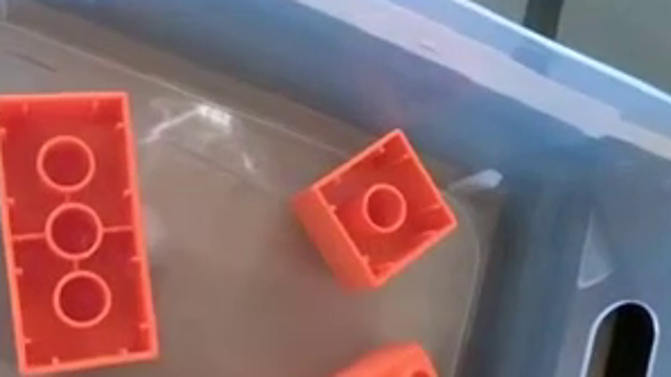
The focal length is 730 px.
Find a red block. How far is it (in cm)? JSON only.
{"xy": [373, 215], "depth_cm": 20.2}
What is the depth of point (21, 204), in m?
0.17
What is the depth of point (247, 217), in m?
0.21
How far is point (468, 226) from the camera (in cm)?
23.3
